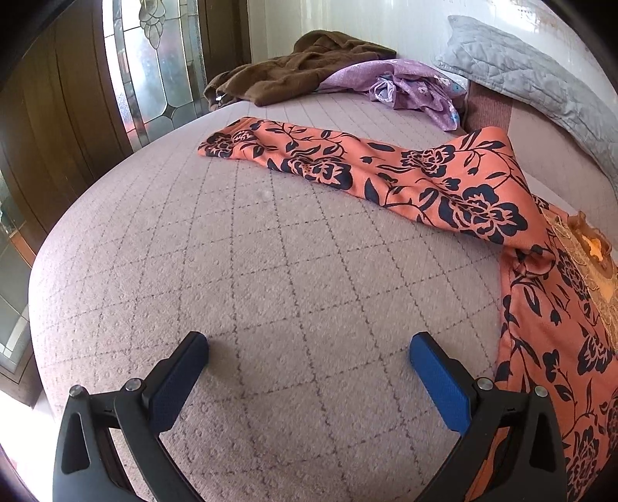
1. Please identify which of the spot at (318, 70) and the spot at (450, 161) is nearest the camera.
the spot at (450, 161)
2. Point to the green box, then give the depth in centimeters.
I can't see the green box here.
3. The spot at (274, 227) is further than the spot at (292, 351) by how much?
5.7 cm
4. Where in the image can you see a purple floral garment?
(410, 86)
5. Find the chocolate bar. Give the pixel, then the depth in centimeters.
There isn't a chocolate bar in this view.
6. Where in the image can you see a brown garment?
(294, 71)
